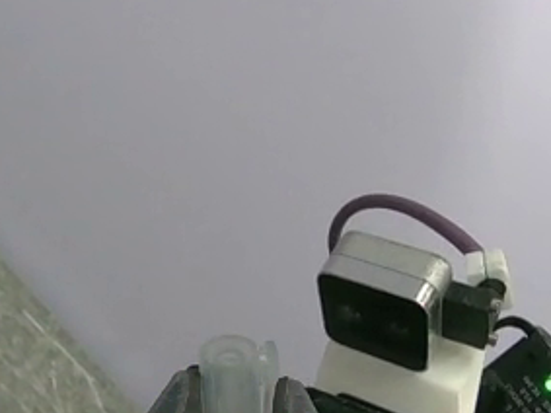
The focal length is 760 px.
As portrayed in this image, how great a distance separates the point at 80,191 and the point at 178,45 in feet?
0.625

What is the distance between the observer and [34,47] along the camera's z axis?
85.1 centimetres

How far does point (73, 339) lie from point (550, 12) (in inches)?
23.06

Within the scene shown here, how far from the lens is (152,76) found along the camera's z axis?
0.831 m

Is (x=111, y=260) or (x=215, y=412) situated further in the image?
(x=111, y=260)

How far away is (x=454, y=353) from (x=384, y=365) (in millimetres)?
25

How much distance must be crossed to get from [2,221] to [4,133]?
9.8 centimetres

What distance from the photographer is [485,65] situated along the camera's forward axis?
77.6cm

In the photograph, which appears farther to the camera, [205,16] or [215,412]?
[205,16]

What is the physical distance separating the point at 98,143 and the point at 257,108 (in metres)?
0.180

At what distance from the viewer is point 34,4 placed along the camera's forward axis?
84.9cm

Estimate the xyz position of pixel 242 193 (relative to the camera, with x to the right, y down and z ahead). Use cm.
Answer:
(-3.5, -1.2, 82.2)

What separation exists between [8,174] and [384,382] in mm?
691

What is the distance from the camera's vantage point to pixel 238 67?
0.816 m

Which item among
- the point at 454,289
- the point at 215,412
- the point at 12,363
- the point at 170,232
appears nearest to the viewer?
the point at 215,412

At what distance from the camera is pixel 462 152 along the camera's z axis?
0.784 metres

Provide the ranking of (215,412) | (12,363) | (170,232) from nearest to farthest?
(215,412), (12,363), (170,232)

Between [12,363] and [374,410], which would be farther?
[12,363]

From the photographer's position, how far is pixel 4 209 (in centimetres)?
86.7

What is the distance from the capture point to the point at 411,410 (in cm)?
26.4

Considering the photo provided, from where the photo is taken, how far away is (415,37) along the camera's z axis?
2.578ft

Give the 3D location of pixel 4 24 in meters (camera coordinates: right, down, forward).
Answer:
(-0.294, -0.195, 0.855)

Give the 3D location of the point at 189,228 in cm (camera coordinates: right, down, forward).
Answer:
(-9.3, 2.6, 83.4)
